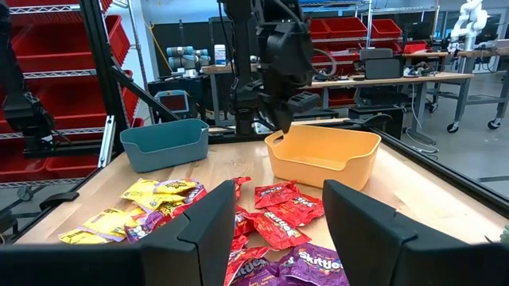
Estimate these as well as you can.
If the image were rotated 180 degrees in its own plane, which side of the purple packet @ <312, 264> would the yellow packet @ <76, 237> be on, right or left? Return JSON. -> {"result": "right"}
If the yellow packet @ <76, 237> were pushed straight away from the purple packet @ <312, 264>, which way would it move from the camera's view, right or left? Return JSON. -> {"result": "left"}
